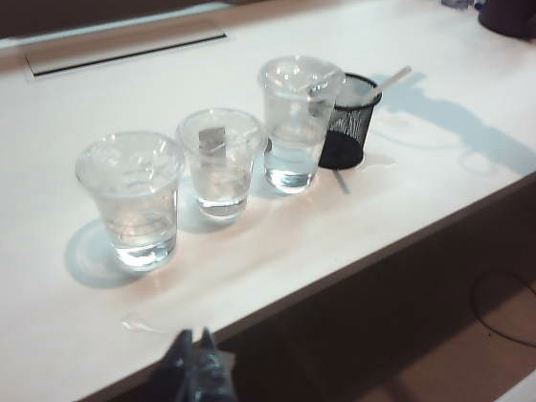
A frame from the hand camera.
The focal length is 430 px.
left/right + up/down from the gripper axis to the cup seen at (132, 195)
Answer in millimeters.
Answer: It's 81 millimeters to the left and 113 millimeters down.
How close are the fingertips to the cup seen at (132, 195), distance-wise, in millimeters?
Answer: 280 millimeters from the fingertips.
